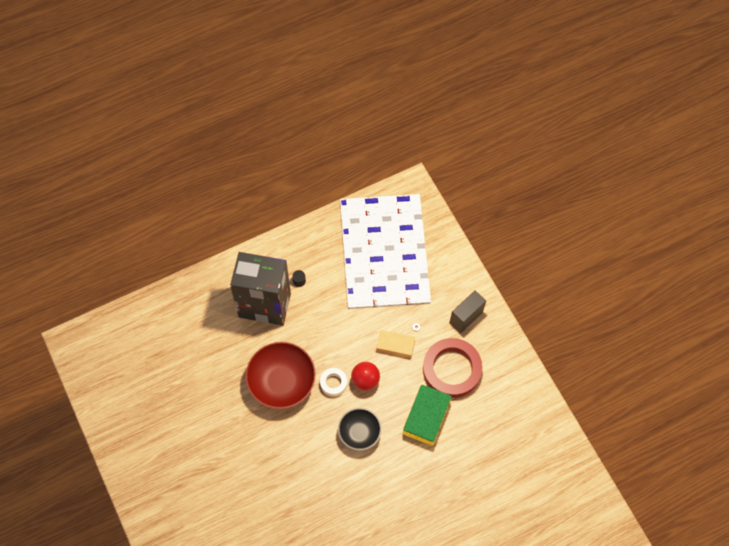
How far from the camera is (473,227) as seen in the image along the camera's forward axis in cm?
320.4

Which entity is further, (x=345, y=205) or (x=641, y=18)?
(x=641, y=18)

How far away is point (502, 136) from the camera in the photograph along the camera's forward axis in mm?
3324

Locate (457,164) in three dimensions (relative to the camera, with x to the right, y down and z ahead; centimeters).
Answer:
(27.6, -32.3, 328.5)

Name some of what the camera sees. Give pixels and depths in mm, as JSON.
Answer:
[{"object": "ball", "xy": [365, 376], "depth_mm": 2094}]

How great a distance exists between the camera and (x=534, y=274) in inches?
123.95

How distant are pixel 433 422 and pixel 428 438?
3.1 cm

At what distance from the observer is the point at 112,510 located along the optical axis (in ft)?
9.425

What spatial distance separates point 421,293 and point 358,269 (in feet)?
0.446

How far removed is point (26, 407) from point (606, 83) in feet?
6.415

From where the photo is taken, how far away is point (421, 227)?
2.267 metres

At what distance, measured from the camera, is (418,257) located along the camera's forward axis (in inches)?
88.23

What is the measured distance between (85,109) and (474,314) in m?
1.696

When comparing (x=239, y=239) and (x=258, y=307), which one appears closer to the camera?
(x=258, y=307)

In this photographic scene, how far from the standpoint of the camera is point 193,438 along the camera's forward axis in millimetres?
2100

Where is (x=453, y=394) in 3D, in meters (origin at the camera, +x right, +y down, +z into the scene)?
(0.171, 0.232, 2.115)

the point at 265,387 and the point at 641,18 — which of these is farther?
the point at 641,18

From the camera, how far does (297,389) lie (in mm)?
2136
